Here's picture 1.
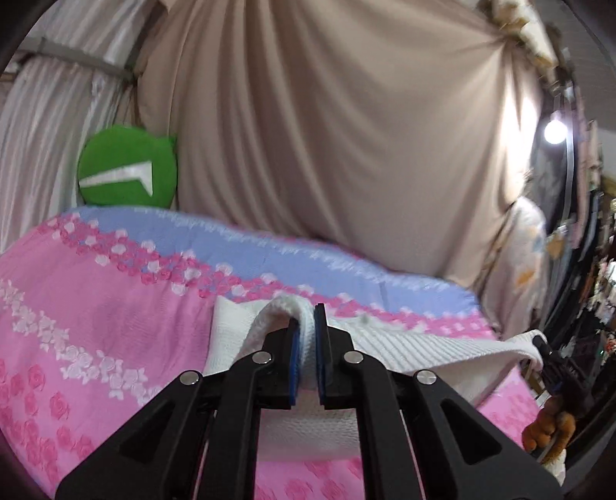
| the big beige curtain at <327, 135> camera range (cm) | 57.3 |
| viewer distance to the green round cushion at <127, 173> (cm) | 52.6 |
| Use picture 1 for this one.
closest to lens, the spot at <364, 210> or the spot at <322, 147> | spot at <322, 147> |
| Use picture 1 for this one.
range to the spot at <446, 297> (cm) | 73.7 |
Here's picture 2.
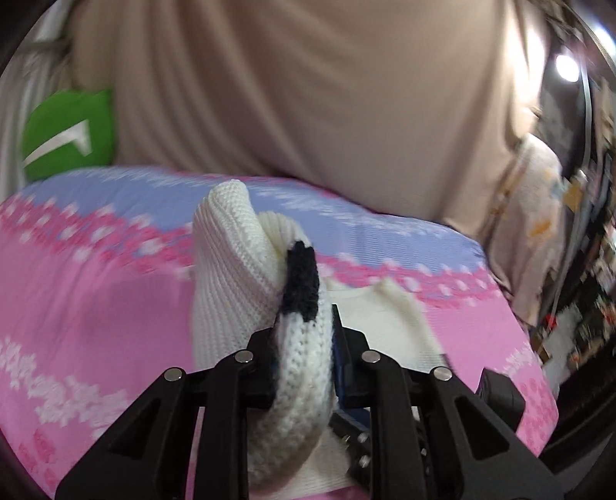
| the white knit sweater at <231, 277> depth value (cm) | 12.6 |
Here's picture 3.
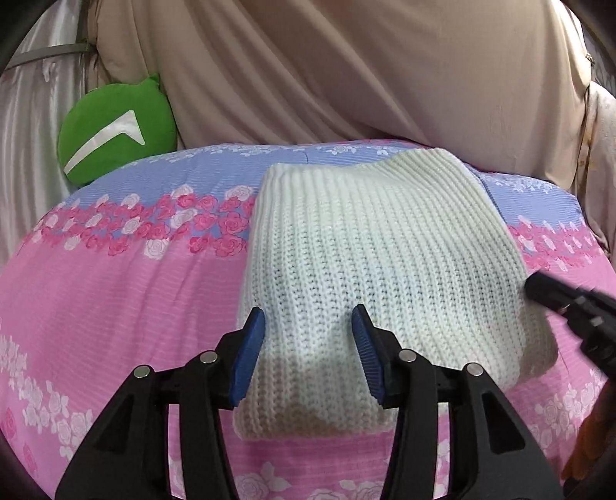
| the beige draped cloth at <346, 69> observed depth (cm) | 35.1 |
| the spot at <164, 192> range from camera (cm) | 30.1 |
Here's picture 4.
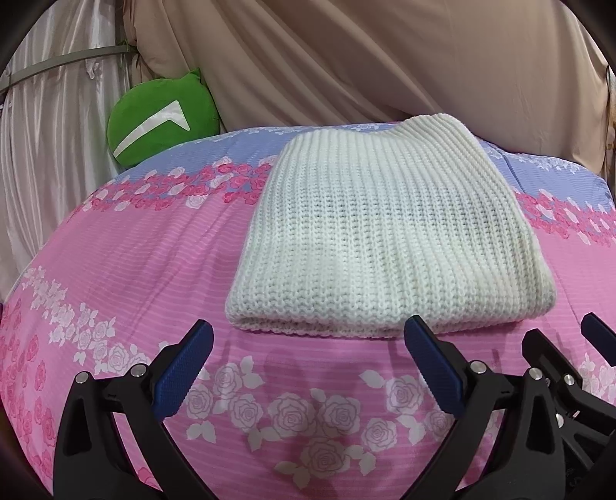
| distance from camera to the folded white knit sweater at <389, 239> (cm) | 14.2 |
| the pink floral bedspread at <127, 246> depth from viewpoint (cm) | 23.2 |
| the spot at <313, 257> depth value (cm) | 14.1 |
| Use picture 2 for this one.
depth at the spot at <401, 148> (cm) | 53.1 |
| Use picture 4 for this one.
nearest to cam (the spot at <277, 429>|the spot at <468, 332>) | spot at <277, 429> |
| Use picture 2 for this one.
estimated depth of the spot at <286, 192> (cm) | 52.7 |
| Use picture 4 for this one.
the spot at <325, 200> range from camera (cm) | 16.0 |
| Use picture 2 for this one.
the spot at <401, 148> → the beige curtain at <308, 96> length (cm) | 26.9 |
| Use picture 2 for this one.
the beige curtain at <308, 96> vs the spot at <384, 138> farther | spot at <384, 138> |
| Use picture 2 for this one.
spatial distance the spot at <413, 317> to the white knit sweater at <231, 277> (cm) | 26.2 |
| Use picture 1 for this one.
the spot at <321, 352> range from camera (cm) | 8.6 |
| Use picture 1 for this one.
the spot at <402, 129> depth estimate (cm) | 56.7 |
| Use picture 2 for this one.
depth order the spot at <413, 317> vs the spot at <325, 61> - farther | spot at <325, 61> |
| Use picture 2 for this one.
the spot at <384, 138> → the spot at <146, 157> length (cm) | 63.1 |
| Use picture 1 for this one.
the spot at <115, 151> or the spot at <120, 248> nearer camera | spot at <120, 248> |
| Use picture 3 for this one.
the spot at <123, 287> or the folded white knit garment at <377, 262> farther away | spot at <123, 287> |
